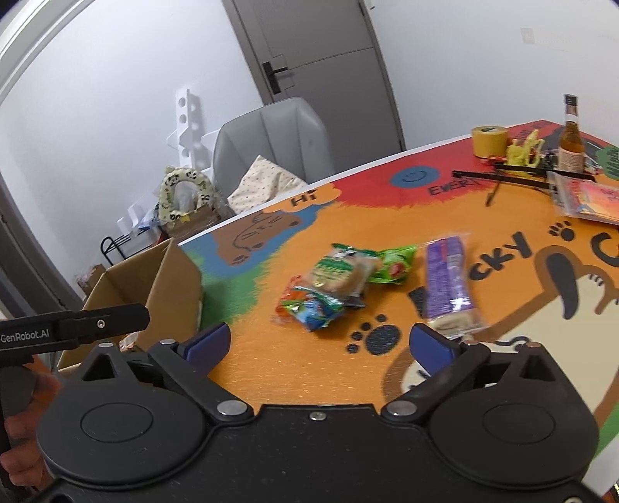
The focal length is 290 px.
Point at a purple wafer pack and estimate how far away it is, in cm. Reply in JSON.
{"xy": [448, 292], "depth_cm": 24.6}
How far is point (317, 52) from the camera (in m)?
1.605
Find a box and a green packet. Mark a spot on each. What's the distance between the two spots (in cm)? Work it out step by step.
Box: pixel (159, 278), depth ≈ 30.8 cm
Green packet: pixel (394, 269), depth ≈ 30.5 cm
Offset in the image plane ≈ 27.0 cm
Depth offset = 30.8 − 30.5 = 0.3 cm
Straight-line distance = √(offset in the image plane² + depth offset²) = √(27.0² + 0.3²) = 27.0 cm
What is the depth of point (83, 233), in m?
1.971
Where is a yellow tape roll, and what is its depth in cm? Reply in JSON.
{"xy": [488, 138], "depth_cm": 45.6}
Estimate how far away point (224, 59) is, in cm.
153.3
